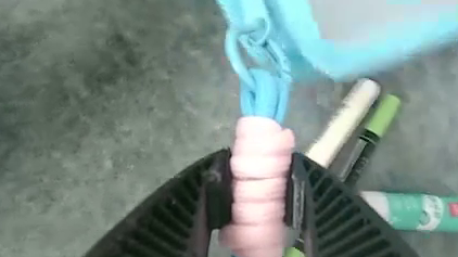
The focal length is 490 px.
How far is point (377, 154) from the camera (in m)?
0.277
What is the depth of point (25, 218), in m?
0.232
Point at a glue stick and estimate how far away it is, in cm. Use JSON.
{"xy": [428, 213], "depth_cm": 26.5}
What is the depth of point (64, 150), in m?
0.239
